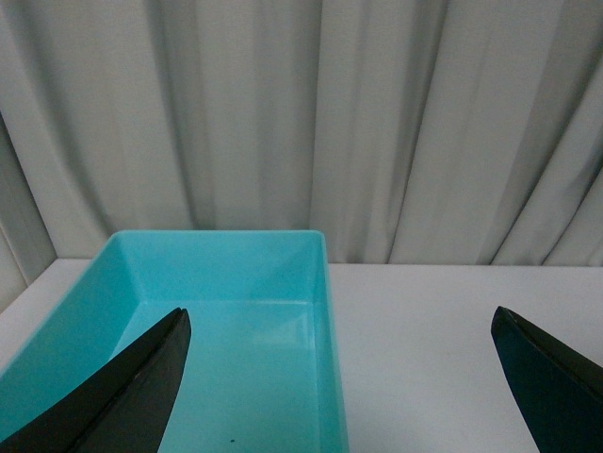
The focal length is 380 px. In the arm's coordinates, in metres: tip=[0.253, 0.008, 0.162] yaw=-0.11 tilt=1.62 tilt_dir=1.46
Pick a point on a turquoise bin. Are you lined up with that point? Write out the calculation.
Turquoise bin: at (326, 283)
Where the gripper would land if it went straight down: below the image
Gap right in the image ≈ 0.020 m
Gap up in the image ≈ 0.205 m
Image right, in the arm's axes = (cos(yaw), sin(yaw)) = (cos(-0.11), sin(-0.11)) = (0.994, -0.110)
Image up, in the arm's axes = (-sin(yaw), cos(yaw)) = (0.110, 0.994)
Move = gap right × image right + gap up × image up = 0.020 × (0.994, -0.110) + 0.205 × (0.110, 0.994) = (0.042, 0.202) m
Goal = tip + move = (0.253, 0.008) + (0.042, 0.202) = (0.295, 0.210) m
Length of the move = √(0.042² + 0.202²) = 0.206 m
Lined up (within 0.02 m)? 0.206 ≥ 0.02, so no
